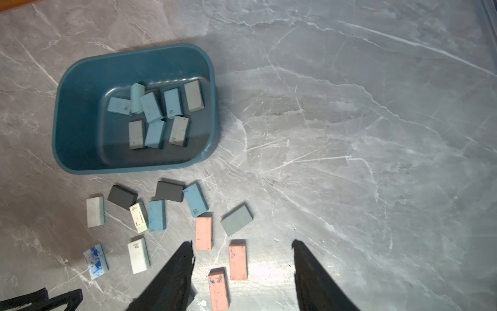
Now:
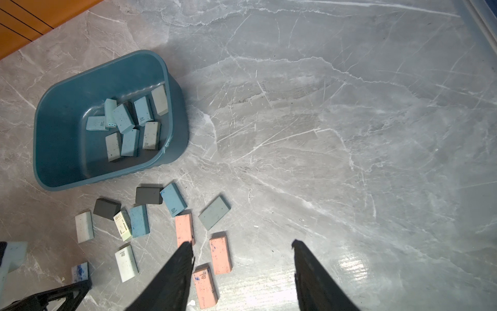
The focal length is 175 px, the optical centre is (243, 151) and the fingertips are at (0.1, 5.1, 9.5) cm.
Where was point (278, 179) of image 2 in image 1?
[304, 198]
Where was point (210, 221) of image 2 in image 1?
[232, 228]
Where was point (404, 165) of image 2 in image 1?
[425, 206]
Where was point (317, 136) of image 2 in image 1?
[348, 163]
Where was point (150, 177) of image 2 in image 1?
[172, 172]
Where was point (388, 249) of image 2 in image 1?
[398, 280]
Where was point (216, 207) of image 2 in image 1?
[240, 216]
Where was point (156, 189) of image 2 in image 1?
[179, 187]
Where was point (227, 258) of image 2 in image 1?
[244, 266]
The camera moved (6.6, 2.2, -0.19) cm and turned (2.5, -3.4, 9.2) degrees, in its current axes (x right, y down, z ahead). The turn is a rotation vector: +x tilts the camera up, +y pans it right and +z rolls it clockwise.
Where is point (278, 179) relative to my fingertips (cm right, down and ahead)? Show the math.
Same point in image 1: (304, 198)
Lens distortion: small
Without the rotation = (304, 198) rotated by (-2.5, 3.4, -9.2) degrees = (324, 196)
Disparity in x = 324 - 278 = 46 px
Pixels from centre = 324 - 243 = 81 px
Depth = (focal length × move right - pixels from centre × move ahead) / disparity = (175 × 6.6 - 81 × (-0.19)) / 46 = (1155 - (-15.39)) / 46 = 1170.39 / 46 = 25.4 cm
Right of the camera ≈ 5.1 cm
Down from the camera ≈ 3.8 cm
From the fingertips = (right, down, depth) - fingertips = (5.1, 3.8, 25.4) - (0.1, 5.1, 9.5) = (5.0, -1.3, 15.9) cm
If I closed now, would that point be between the fingertips? no
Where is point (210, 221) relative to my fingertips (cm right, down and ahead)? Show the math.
Same point in image 1: (232, 228)
Lens distortion: small
Without the rotation = (232, 228) rotated by (-2.5, 3.4, -9.2) degrees = (256, 237)
Disparity in x = 256 - 210 = 46 px
Pixels from centre = 256 - 243 = 13 px
Depth = (focal length × move right - pixels from centre × move ahead) / disparity = (175 × 6.6 - 13 × (-0.19)) / 46 = (1155 - (-2.47)) / 46 = 1157.47 / 46 = 25.2 cm
Right of the camera ≈ -4.7 cm
Down from the camera ≈ 9.4 cm
From the fingertips = (right, down, depth) - fingertips = (-4.7, 9.4, 25.2) - (0.1, 5.1, 9.5) = (-4.8, 4.3, 15.7) cm
If I closed now, would that point be between the fingertips? no
